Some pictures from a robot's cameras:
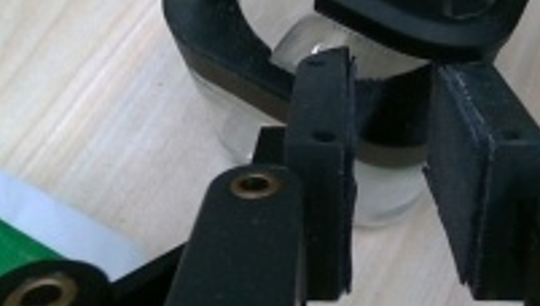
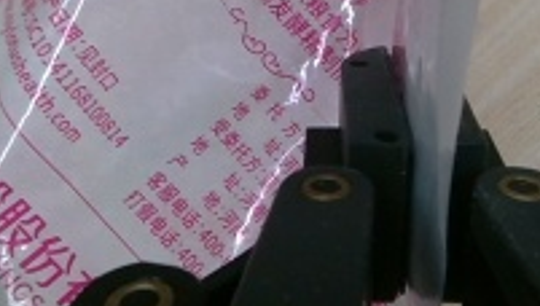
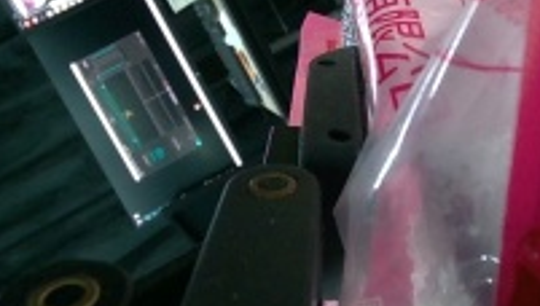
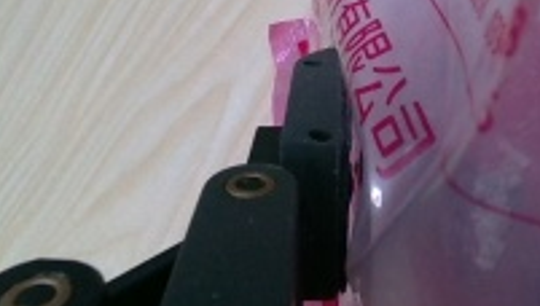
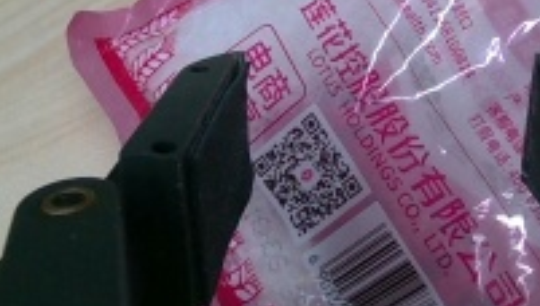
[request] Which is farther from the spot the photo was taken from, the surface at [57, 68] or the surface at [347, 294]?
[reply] The surface at [57, 68].
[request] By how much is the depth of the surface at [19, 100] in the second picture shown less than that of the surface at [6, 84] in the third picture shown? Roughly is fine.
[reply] 2086 millimeters.
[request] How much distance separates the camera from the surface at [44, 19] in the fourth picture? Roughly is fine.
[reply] ~264 millimeters.
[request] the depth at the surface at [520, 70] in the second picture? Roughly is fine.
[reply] ~139 millimeters.
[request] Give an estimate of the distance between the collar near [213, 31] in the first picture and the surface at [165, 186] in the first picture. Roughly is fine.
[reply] ~88 millimeters.
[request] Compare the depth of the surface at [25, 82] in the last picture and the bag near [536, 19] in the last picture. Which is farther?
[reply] The surface at [25, 82] in the last picture.
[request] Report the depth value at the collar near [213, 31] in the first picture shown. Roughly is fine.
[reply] ~126 millimeters.
